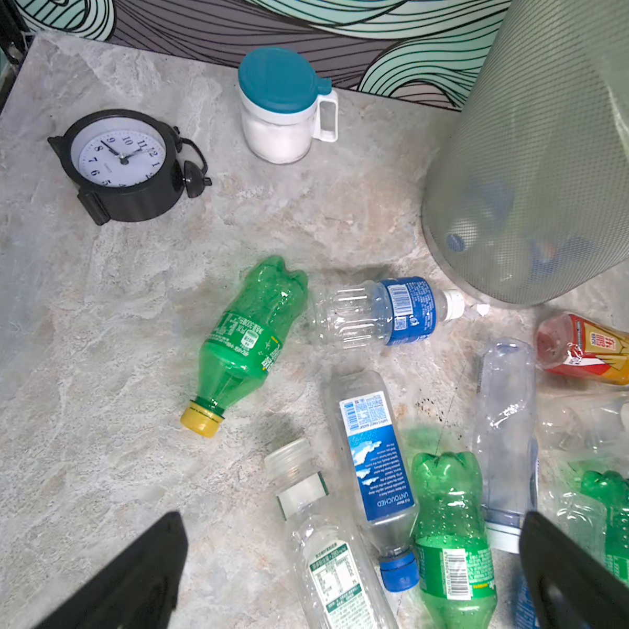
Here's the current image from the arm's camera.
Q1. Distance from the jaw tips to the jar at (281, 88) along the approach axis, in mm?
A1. Something like 374 mm.

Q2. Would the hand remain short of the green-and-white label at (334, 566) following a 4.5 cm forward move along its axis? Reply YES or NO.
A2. YES

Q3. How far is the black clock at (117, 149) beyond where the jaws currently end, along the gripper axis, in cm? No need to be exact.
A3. 34 cm in the pointing direction.

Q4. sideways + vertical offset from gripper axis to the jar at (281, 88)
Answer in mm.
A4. In the gripper frame, pointing the fingers straight at the jar at (281, 88) calls for a shift of 70 mm left and 127 mm up.

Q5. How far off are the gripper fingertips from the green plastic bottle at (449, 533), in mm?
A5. Something like 228 mm.

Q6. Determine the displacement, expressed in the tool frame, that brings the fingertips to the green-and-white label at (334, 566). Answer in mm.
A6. You'd move 12 mm left, 172 mm down and 92 mm forward.

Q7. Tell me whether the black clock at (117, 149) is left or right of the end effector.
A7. For the black clock at (117, 149), it's left.

